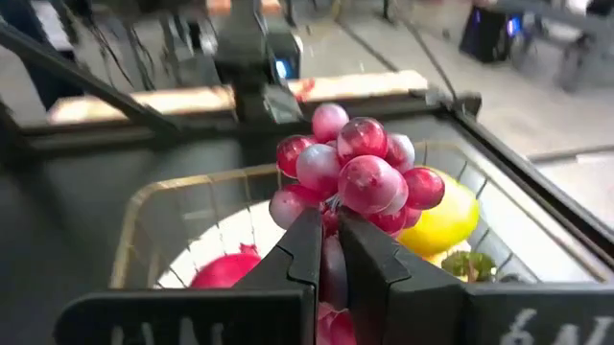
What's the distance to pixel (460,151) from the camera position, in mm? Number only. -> 489
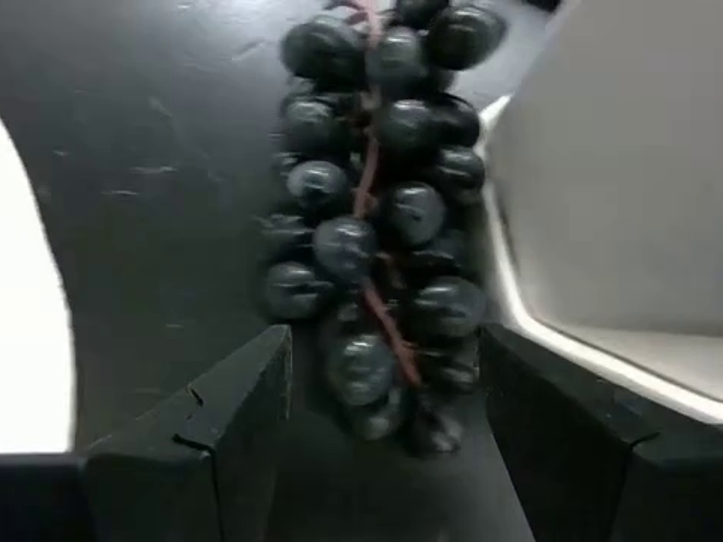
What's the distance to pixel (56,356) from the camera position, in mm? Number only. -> 138
